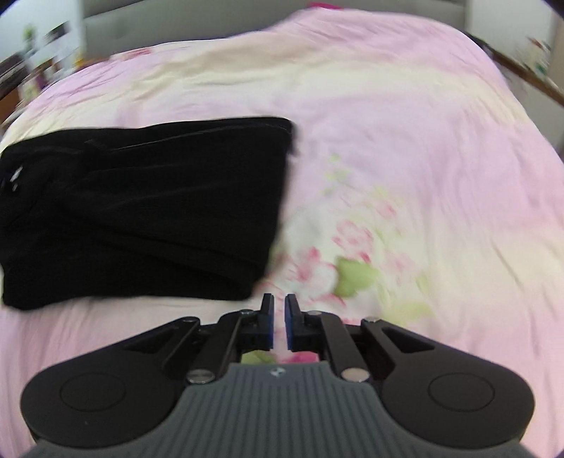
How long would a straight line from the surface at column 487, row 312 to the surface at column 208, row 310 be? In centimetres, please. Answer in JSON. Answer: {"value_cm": 23}
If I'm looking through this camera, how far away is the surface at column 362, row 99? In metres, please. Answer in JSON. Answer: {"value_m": 0.36}
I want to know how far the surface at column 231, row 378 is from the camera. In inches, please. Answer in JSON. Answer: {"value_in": 2}
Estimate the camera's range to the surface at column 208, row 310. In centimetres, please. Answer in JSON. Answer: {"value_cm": 18}
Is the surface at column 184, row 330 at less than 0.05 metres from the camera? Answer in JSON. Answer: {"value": false}
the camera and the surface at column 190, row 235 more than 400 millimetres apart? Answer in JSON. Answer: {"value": false}
